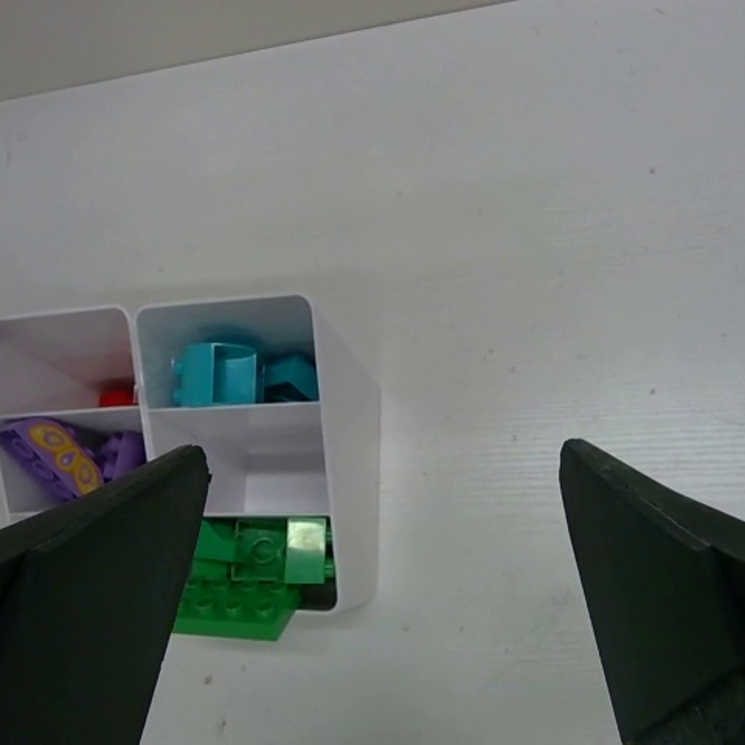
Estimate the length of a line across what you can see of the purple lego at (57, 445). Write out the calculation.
Real size ≈ 3.5 cm
Edge pixels: (30, 474), (73, 430)
Size in pixels = √((73 - 30)² + (474 - 430)²) = 62 px
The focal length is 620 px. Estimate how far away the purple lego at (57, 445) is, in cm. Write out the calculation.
Distance from the camera = focal length × real size / size in pixels = 620 × 3.5 / 62 = 35.0 cm
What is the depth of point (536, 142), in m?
0.434
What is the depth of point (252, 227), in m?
0.466
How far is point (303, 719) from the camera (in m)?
0.357
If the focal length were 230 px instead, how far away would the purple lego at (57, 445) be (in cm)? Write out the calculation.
Distance from the camera = focal length × real size / size in pixels = 230 × 3.5 / 62 = 13.0 cm
